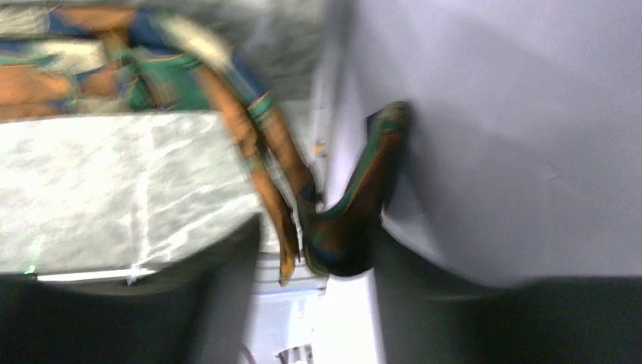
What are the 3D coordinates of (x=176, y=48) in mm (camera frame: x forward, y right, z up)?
(151, -70, 61)

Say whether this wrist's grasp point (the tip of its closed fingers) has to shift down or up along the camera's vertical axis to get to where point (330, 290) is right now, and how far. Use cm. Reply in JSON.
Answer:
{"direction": "down", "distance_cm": 11.0}

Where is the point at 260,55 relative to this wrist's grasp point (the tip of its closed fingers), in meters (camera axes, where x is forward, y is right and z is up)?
(0.037, -0.032, 0.089)

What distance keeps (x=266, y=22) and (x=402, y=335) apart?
163 mm

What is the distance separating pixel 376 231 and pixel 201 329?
0.067 meters

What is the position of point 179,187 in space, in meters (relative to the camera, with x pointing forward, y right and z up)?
(0.248, -0.111, -0.005)

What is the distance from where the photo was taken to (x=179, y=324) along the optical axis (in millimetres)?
61

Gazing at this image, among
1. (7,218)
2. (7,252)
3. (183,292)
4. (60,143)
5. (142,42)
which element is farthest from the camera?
(7,252)

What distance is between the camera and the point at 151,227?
27.4 cm

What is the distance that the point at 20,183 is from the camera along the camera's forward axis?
0.222 meters

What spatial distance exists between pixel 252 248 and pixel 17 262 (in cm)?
29.5

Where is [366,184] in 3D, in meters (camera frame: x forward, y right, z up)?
(0.116, 0.014, -0.001)

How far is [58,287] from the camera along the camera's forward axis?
0.038 meters

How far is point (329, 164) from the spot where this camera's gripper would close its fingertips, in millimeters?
110

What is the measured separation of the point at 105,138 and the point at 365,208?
183 mm

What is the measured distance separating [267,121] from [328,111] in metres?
0.085

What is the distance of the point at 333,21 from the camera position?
0.178 meters

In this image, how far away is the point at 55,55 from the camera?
0.494 ft

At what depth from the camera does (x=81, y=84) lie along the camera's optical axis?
16.2cm

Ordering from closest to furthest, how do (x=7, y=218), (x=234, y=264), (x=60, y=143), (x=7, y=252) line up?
(x=234, y=264) → (x=60, y=143) → (x=7, y=218) → (x=7, y=252)

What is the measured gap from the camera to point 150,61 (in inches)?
6.08

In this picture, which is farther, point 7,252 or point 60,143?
point 7,252

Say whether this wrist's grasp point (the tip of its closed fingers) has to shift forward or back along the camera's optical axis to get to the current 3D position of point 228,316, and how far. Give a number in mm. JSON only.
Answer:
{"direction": "back", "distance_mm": 60}

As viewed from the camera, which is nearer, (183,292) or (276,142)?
(183,292)

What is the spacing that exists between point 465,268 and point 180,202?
0.728ft

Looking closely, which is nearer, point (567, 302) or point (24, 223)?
point (567, 302)

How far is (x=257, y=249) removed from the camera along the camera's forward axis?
123 millimetres
